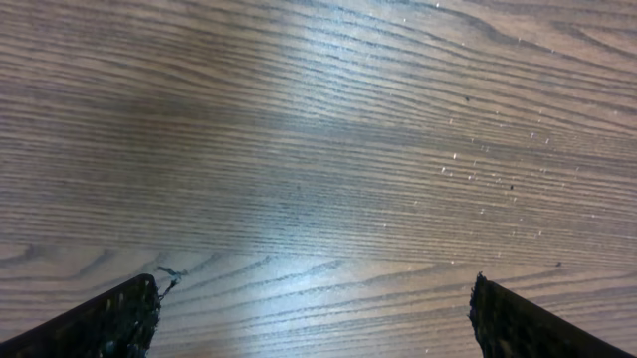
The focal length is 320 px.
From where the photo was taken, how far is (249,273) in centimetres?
21.1

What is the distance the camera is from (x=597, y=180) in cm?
22.7

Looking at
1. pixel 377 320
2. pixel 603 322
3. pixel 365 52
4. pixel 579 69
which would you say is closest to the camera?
pixel 365 52

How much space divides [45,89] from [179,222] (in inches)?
3.69

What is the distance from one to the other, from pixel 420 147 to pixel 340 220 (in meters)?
0.07

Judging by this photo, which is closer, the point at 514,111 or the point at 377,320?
the point at 514,111

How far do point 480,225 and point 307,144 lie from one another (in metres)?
0.14

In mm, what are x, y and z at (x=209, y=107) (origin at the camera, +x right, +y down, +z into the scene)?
(-59, -38, 173)

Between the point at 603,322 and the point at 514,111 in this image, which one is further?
the point at 603,322

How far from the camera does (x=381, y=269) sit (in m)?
0.23

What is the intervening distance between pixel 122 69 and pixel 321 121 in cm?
10.5

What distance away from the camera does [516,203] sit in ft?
0.73

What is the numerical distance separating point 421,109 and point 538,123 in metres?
0.08

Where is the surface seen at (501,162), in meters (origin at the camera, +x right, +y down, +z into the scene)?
(0.119, -0.011, 0.211)

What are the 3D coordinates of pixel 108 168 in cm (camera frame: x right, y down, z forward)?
(-11.5, -0.6, 17.6)

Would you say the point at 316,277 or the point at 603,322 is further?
the point at 603,322

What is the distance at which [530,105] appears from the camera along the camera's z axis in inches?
7.88

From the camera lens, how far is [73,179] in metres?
0.17

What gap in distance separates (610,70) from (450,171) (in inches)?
4.59

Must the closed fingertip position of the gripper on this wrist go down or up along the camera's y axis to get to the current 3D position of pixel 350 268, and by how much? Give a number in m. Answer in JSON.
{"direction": "down", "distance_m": 0.027}

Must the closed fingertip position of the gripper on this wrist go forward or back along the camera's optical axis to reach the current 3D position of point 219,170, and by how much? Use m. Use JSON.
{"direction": "forward", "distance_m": 0.090}

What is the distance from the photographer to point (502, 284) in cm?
24.7

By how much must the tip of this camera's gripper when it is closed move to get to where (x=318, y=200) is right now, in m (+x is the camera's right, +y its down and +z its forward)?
(0.001, -0.021, 0.105)

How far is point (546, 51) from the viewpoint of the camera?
19.0 centimetres

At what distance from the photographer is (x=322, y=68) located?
17.5 cm

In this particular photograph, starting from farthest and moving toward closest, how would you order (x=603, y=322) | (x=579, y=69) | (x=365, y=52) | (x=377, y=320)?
(x=603, y=322)
(x=377, y=320)
(x=579, y=69)
(x=365, y=52)

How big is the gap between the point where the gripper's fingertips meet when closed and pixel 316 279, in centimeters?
12.9
